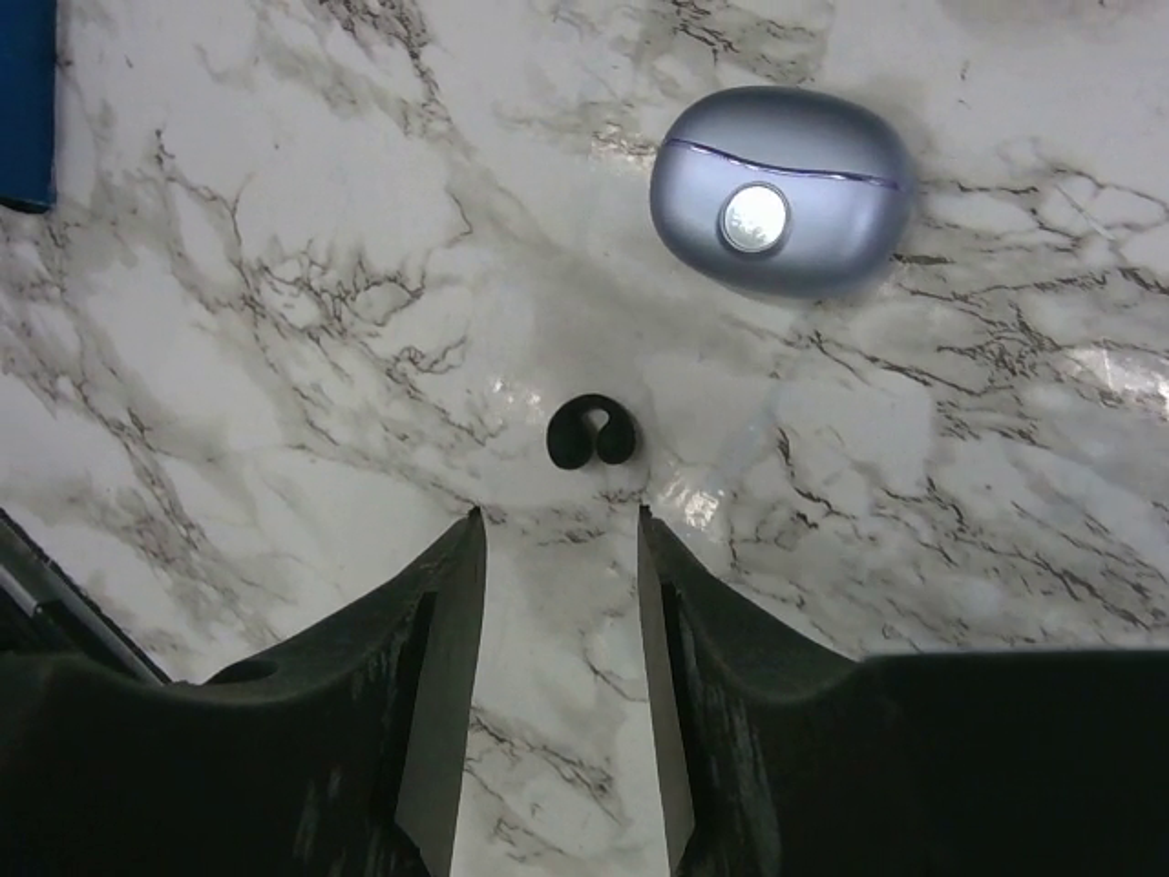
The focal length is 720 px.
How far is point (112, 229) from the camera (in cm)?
30.9
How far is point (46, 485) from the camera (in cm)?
35.4
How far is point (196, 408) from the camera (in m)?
0.299
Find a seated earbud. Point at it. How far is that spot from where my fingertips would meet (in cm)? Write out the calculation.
Where the fingertips would meet: pixel (559, 537), depth ≈ 14.9 cm
Seated earbud: pixel (570, 433), depth ≈ 21.6 cm
Ahead = object depth - fingertip depth = 21.6 - 14.9 = 6.7 cm
Right of the fingertips ≈ 0.0 cm
Down from the fingertips ≈ -2.2 cm
Straight-line distance = √(ahead² + right² + down²) = √(6.7² + 0.0² + (-2.2)²) = 7.1 cm
